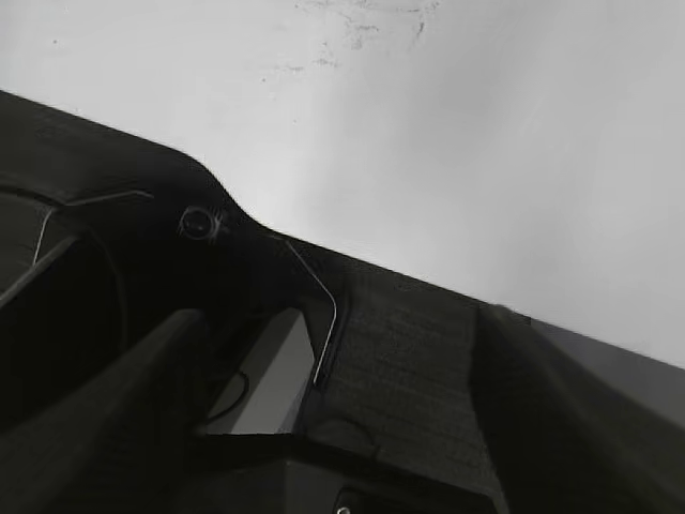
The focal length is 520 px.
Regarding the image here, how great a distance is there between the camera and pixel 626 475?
0.200 ft

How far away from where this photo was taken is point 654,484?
0.06 meters

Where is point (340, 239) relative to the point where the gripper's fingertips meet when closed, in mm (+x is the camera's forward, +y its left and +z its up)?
(165, 1, 24)

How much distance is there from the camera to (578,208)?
0.900 ft

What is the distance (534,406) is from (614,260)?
0.22m

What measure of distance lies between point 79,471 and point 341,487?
0.23 m

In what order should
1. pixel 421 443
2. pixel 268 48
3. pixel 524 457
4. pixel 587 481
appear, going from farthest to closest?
pixel 421 443
pixel 268 48
pixel 524 457
pixel 587 481

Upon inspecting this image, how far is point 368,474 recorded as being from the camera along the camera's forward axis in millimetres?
275

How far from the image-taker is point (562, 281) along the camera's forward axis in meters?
0.28

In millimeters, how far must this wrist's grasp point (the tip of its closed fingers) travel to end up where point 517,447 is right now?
43

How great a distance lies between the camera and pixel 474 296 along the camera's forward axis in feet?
0.94

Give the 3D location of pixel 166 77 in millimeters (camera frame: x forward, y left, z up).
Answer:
(275, 93, 83)

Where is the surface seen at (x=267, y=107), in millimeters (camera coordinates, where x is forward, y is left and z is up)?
(275, 41, 68)

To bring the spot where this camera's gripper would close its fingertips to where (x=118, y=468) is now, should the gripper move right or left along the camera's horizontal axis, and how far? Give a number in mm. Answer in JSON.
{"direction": "left", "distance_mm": 32}

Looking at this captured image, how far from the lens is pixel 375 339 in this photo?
104.8cm

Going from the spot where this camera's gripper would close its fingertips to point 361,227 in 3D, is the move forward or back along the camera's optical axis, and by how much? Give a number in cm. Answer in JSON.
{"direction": "forward", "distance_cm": 16.3}

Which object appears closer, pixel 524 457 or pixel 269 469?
pixel 524 457

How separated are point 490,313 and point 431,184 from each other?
0.564 feet

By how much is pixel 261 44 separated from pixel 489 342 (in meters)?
0.21

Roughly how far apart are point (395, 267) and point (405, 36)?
4.67 inches

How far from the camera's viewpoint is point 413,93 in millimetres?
268

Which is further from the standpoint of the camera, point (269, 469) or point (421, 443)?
point (421, 443)

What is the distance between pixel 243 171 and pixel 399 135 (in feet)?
0.28

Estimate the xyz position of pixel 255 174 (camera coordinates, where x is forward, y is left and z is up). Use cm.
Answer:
(28.2, 4.8, 3.4)

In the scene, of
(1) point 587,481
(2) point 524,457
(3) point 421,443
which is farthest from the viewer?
(3) point 421,443

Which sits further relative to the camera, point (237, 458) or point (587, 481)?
point (237, 458)

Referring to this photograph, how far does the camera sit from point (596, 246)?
277 mm
